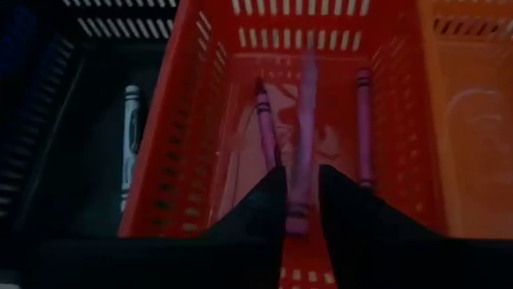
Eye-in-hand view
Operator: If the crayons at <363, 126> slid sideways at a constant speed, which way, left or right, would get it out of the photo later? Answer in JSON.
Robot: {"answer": "left"}
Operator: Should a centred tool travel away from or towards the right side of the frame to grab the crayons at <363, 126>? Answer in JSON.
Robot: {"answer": "towards"}
